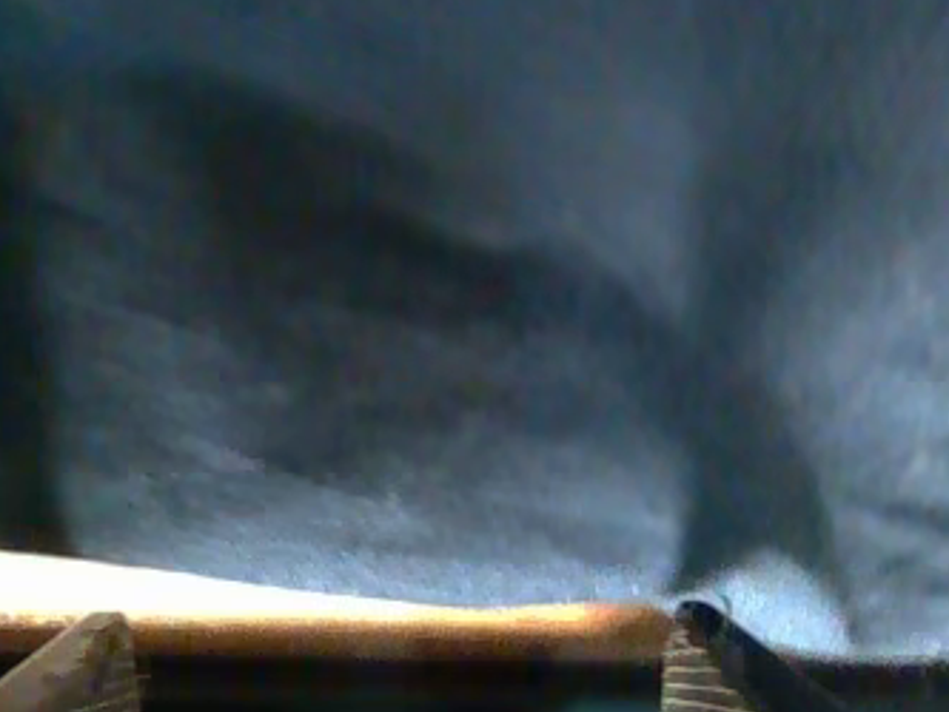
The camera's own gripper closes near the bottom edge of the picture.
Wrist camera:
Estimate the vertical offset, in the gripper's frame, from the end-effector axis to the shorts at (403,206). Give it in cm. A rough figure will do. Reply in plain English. The TCP, moving up or down in the gripper's frame to center on the shorts at (403,206), needs to go 5 centimeters up.
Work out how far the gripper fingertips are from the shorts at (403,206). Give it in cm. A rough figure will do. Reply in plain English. Right now, the shorts at (403,206) is 5 centimeters from the gripper tips.
